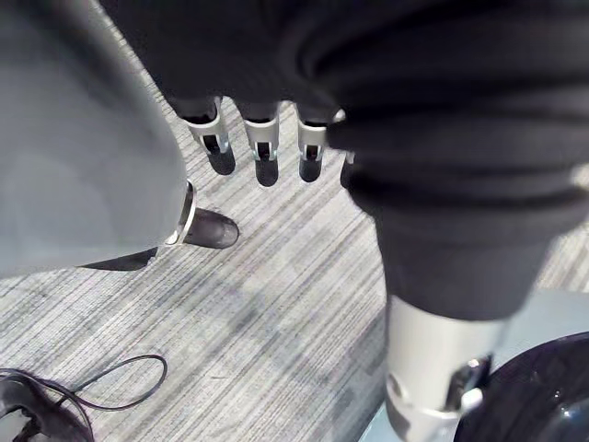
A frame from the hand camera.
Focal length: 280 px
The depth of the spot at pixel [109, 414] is 0.465 metres.
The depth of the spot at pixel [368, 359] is 0.610 metres.
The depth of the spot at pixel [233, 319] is 0.528 metres.
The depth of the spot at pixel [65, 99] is 0.093 metres.
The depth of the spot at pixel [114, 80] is 0.110 metres.
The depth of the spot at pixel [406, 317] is 0.107 metres.
